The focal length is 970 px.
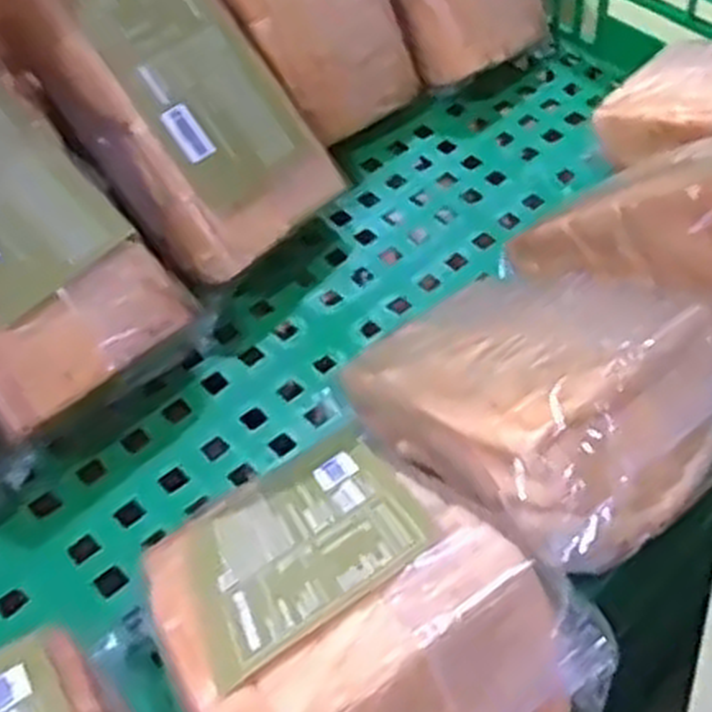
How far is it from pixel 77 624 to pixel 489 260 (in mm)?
259

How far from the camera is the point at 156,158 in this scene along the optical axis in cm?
49.3

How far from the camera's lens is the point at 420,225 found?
1.861ft

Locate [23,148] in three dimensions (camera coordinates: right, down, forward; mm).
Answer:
(-148, -97, 464)

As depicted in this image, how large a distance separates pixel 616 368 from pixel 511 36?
37.3 centimetres

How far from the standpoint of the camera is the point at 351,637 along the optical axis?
0.28 m

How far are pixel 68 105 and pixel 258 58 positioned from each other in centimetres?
9.8

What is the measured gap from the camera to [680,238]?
0.39 m

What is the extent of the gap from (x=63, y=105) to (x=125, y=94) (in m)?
0.04

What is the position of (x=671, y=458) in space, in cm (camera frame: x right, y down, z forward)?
(10.4, 3.4, 31.8)

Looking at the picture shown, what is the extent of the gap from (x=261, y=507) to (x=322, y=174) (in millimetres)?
212

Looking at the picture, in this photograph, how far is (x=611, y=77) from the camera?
0.63m

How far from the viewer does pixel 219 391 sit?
50.5 centimetres

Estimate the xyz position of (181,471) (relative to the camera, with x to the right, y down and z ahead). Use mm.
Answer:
(-76, 49, 481)

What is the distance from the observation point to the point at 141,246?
0.48 m

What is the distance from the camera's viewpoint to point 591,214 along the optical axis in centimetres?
43.1

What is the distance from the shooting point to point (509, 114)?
617 millimetres

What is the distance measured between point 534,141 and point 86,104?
0.27 m

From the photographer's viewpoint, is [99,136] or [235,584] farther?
[99,136]

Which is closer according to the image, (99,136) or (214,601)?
(214,601)

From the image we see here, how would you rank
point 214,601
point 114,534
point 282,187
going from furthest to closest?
point 282,187, point 114,534, point 214,601

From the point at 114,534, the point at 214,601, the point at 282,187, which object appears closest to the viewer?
the point at 214,601
